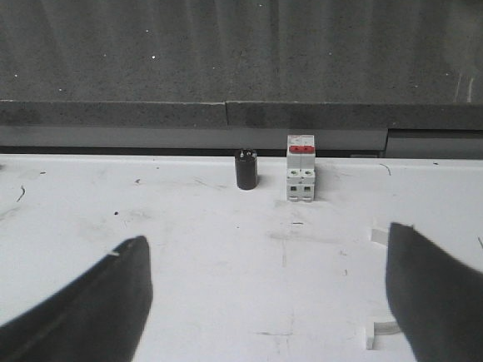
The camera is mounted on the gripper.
Input: Would you say the breaker is left or right of the gripper?
Output: right
Input: How far to the left or right of where the gripper is pointing is the black cylinder? (in mm)
Output: 30 mm to the left
Input: Determine the axial distance between the fingertips and the black cylinder. (in mm)
Output: 394 mm
Input: How far does the hand have to reach forward to get level with the breaker? (in mm)
Output: 383 mm
